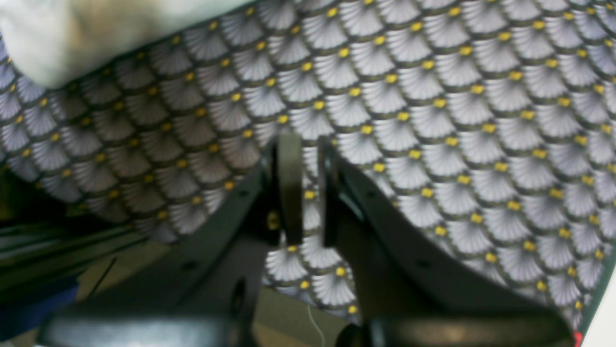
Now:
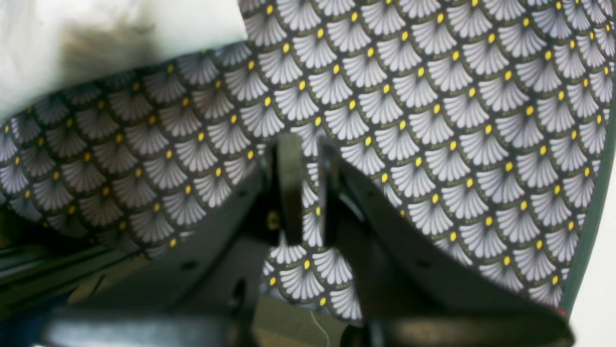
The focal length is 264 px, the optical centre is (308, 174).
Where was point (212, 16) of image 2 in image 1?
out of view
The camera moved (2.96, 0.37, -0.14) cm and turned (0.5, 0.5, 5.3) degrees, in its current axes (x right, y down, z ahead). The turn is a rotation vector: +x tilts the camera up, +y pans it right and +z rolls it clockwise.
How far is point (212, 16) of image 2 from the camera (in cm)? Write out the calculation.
Same point in image 1: out of view, so can't triangulate
Depth ≈ 16.0 cm
